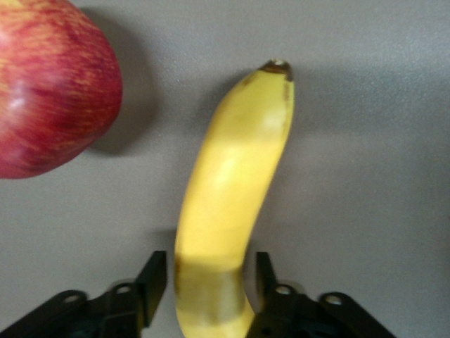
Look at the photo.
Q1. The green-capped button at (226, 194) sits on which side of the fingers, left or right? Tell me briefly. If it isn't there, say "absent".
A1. absent

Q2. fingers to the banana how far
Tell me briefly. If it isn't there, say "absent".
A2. It's 7.8cm.

